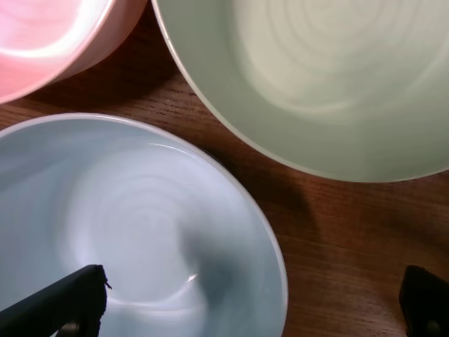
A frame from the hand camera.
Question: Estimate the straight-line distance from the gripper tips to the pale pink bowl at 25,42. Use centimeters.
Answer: 13.2

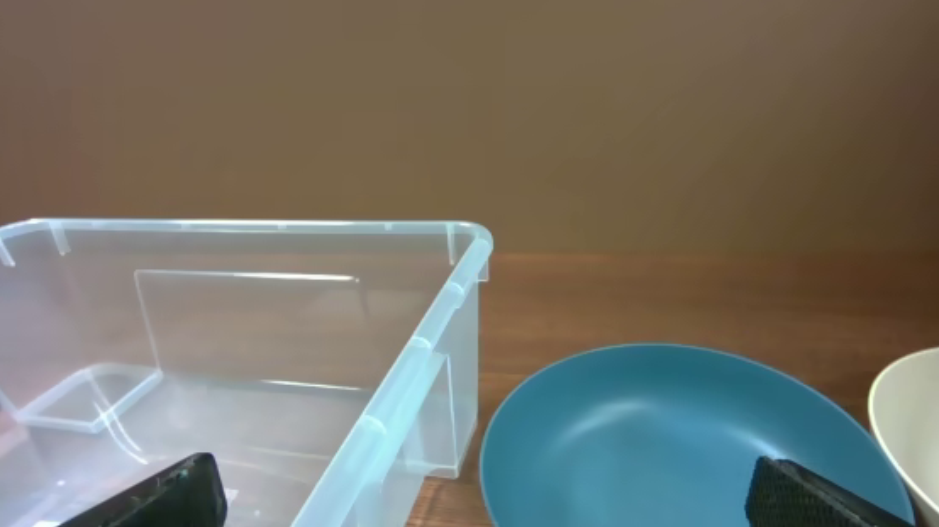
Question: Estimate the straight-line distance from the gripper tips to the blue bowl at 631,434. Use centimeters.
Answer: 28.3

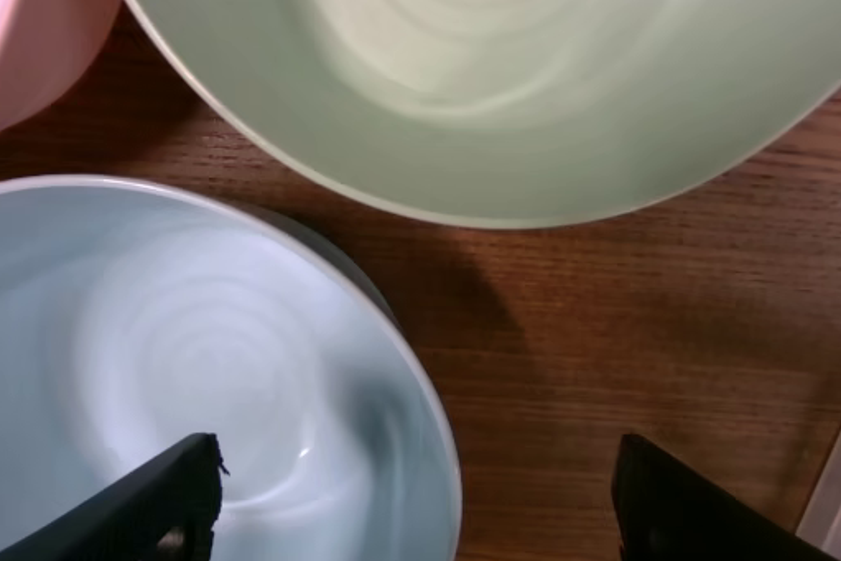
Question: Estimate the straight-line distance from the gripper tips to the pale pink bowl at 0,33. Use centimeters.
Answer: 9.1

